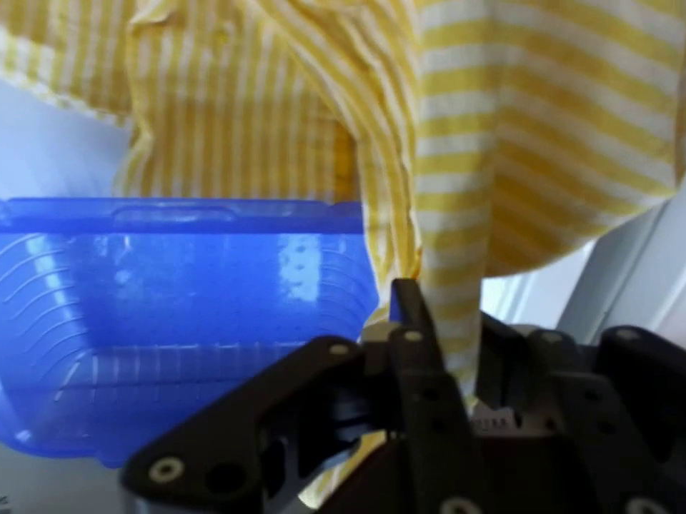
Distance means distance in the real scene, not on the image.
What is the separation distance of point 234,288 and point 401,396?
8.56 inches

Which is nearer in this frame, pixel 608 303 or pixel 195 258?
pixel 195 258

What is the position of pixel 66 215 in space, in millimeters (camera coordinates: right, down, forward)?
(-112, -17, 208)

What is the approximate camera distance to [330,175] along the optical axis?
0.774ft

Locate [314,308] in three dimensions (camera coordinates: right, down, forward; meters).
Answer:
(-0.018, 0.031, 0.316)

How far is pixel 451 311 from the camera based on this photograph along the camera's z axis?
0.143 meters

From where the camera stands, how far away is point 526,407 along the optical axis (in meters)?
0.095

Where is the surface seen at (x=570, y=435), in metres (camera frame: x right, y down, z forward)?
(0.037, 0.029, 0.087)

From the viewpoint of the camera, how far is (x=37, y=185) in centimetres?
25.0

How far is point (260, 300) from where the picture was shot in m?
0.309

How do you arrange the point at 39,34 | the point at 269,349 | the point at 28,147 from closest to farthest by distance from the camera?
the point at 39,34
the point at 28,147
the point at 269,349

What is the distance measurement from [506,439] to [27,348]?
0.272 meters

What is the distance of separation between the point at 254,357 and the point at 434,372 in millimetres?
243

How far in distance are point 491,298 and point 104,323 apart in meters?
0.245

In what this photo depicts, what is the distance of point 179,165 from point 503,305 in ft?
0.744

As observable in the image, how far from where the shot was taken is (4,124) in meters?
0.228

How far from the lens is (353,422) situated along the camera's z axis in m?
0.123

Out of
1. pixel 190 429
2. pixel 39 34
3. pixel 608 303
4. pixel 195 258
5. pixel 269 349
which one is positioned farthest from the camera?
pixel 608 303

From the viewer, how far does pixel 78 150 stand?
0.241 metres

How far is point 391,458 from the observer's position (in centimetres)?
8.9

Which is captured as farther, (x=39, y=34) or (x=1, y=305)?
(x=1, y=305)

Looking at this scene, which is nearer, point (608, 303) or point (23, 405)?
point (23, 405)

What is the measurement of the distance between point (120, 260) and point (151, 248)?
0.060 feet
